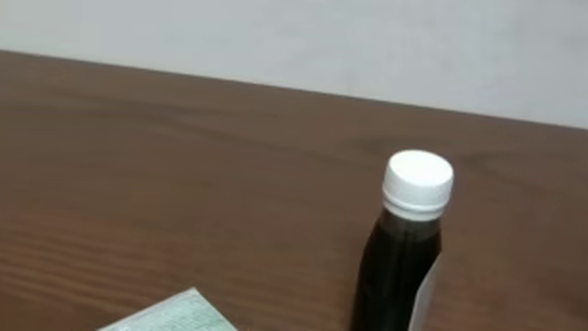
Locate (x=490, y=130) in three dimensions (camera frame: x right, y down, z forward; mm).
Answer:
(180, -32, 582)

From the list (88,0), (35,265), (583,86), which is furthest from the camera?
(88,0)

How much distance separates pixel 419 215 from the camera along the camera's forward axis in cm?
27.7

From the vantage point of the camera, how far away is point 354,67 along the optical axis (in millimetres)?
605

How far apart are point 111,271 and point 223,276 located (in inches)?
2.70

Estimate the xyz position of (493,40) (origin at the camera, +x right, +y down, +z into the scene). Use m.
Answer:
(0.178, -0.112, 0.569)

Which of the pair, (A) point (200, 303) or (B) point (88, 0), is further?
(B) point (88, 0)

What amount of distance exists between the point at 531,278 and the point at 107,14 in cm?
46.7

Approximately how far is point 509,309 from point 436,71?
280mm

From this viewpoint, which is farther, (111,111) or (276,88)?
(276,88)

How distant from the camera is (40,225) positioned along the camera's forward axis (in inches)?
15.90

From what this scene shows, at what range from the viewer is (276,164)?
1.632 ft

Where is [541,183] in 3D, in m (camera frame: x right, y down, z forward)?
(0.197, 0.015, 0.505)

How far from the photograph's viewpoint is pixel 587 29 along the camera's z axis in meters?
0.551

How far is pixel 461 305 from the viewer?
0.370 meters

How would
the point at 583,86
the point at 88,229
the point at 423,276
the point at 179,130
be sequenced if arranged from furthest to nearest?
the point at 583,86
the point at 179,130
the point at 88,229
the point at 423,276

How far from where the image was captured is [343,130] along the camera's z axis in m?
0.561

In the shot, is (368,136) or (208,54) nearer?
(368,136)

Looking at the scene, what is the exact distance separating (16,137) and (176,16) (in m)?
0.201

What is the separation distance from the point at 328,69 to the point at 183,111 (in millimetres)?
148

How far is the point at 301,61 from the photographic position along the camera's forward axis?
611 millimetres

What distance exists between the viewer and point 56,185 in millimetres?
447

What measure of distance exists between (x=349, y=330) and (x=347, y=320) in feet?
0.083
